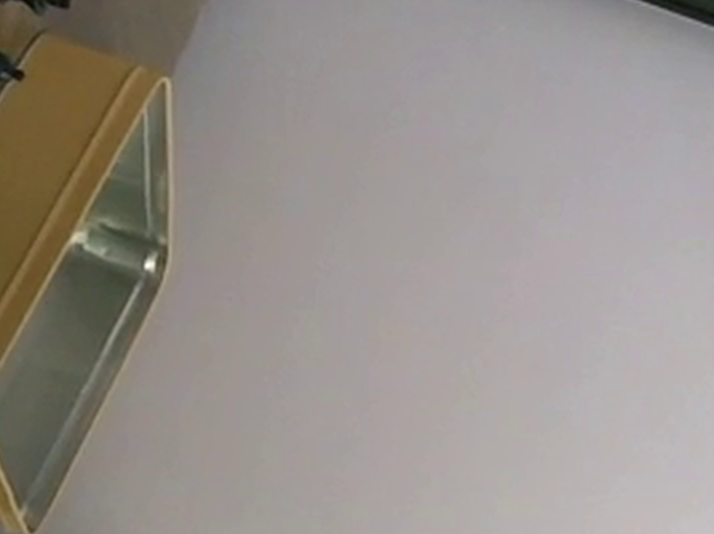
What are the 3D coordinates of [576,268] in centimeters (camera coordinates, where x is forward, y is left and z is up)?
(73.8, -14.8, -0.3)

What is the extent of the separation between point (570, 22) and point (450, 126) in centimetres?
11.5

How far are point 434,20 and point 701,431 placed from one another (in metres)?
0.339

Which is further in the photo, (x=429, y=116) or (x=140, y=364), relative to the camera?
(x=429, y=116)

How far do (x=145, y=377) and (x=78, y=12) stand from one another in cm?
28.1

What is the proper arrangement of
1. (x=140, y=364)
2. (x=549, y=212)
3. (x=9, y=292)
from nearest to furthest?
1. (x=9, y=292)
2. (x=140, y=364)
3. (x=549, y=212)

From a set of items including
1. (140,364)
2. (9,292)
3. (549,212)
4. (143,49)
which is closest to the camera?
(9,292)

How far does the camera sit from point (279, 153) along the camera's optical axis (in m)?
0.742

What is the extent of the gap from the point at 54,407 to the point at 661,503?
1.323 feet

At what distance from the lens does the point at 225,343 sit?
707 mm

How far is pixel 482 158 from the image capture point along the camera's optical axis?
2.466 feet

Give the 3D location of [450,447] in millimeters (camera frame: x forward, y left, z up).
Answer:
(703, -62, -121)

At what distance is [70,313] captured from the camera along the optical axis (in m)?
0.583

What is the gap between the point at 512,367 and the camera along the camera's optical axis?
0.719m

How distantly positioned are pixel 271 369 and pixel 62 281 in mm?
171

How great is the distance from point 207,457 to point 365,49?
308mm

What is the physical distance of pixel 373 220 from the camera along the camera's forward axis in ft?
2.415

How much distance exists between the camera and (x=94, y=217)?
0.585 metres

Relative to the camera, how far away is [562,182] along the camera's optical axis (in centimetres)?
75.2

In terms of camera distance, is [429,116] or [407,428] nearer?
[407,428]

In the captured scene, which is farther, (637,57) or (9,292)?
(637,57)

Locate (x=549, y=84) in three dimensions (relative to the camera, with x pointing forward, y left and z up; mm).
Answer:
(768, -132, 125)

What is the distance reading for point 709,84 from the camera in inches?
30.52
